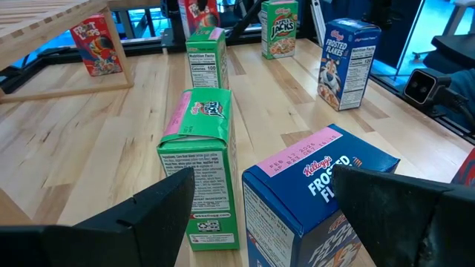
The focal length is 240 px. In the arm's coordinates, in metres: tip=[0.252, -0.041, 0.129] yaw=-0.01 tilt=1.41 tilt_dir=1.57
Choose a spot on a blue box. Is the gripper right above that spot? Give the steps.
Blue box: at (319, 193)
Spot straight below the gripper: (262, 187)
Offset right in the picture: about 0.025 m
Offset up in the picture: about -0.006 m
Picture right, in the arm's axes = (cos(yaw), sin(yaw)) = (cos(-0.01), sin(-0.01)) = (1.000, -0.010)
Picture up, in the arm's axes = (-sin(yaw), cos(yaw)) = (0.010, 1.000)
Move = offset right * picture right + offset up * picture up = 0.025 * (1.000, -0.010) + (-0.006) * (0.010, 1.000) = (0.025, -0.006) m
Target = tip + move = (0.252, -0.041) + (0.025, -0.006) = (0.277, -0.047) m
Distance to move = sqrt(0.025^2 + (-0.006)^2) = 0.026 m
Lined up (within 0.02 m)? 0.026 >= 0.02, so no
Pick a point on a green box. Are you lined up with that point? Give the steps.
Green box: at (200, 163)
Spot straight below the gripper: (262, 187)
Offset right in the picture: about -0.035 m
Offset up in the picture: about 0.037 m
Picture right, in the arm's axes = (cos(yaw), sin(yaw)) = (cos(-0.01), sin(-0.01)) = (1.000, -0.010)
Picture up, in the arm's axes = (-sin(yaw), cos(yaw)) = (0.010, 1.000)
Move = offset right * picture right + offset up * picture up = -0.035 * (1.000, -0.010) + 0.037 * (0.010, 1.000) = (-0.035, 0.037) m
Target = tip + move = (0.252, -0.041) + (-0.035, 0.037) = (0.217, -0.004) m
Distance to move = sqrt((-0.035)^2 + 0.037^2) = 0.051 m
Lined up (within 0.02 m)? 0.051 >= 0.02, so no
